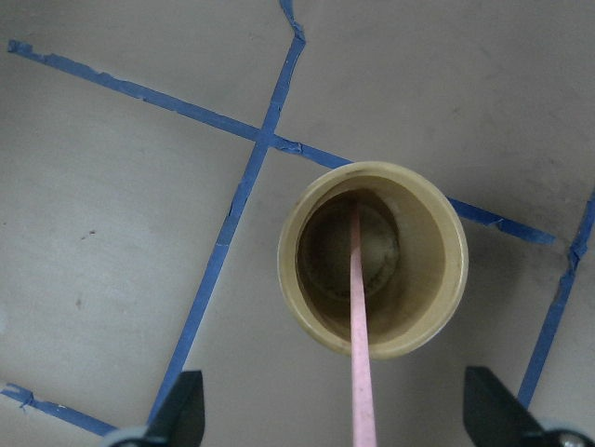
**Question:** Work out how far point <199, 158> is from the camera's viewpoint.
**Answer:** Looks like 31.5 centimeters.

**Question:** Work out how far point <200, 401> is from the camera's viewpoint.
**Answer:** Looks like 14.0 centimeters.

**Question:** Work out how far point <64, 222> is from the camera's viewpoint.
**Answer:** Looks like 31.6 centimeters.

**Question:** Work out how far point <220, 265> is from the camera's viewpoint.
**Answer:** Looks like 31.1 centimeters.

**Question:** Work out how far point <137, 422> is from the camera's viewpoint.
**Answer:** Looks like 30.8 centimeters.

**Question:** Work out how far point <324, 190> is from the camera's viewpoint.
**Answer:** Looks like 19.5 centimeters.

